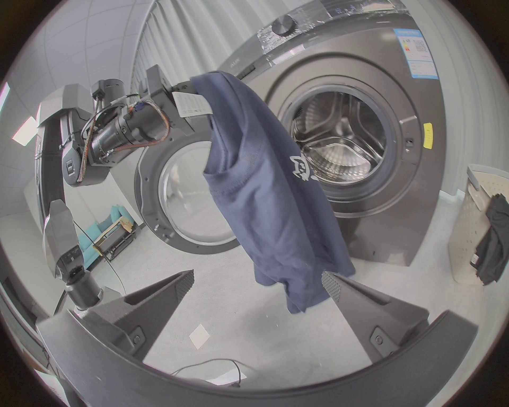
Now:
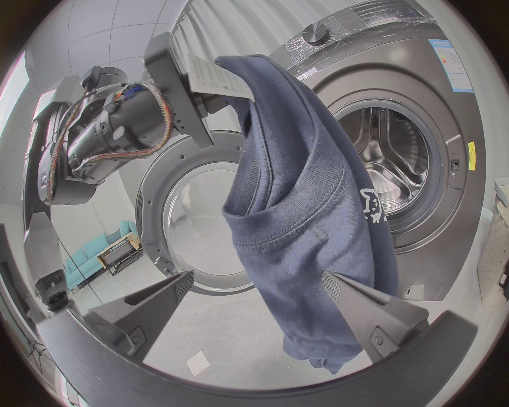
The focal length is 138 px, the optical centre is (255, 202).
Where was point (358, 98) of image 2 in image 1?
[318, 83]
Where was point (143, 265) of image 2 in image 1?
[138, 246]
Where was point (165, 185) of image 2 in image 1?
[158, 164]
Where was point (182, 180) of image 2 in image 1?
[172, 158]
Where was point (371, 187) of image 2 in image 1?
[299, 155]
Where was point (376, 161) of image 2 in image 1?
[347, 137]
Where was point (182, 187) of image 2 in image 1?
[172, 164]
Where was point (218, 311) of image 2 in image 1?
[211, 274]
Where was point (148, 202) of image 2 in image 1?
[145, 179]
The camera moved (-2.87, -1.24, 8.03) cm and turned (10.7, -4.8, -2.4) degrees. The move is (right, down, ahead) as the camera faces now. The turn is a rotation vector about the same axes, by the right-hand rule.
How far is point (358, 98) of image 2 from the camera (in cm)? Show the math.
In image 1: (318, 83)
Lens distortion: too large to triangulate
Estimated depth ≈ 19.6 cm
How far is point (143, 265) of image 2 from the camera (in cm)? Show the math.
In image 1: (138, 246)
Lens distortion: too large to triangulate
Estimated depth ≈ 147.1 cm
